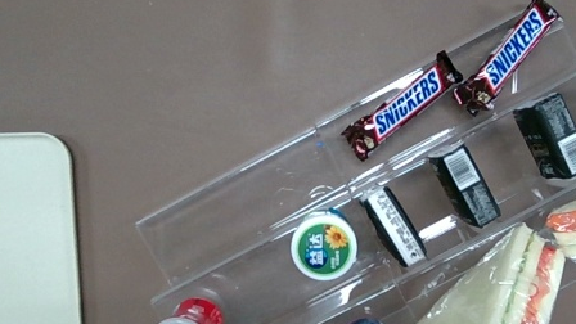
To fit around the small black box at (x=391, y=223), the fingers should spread 2.8 centimetres.
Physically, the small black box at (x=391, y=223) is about 7.5 centimetres in length.
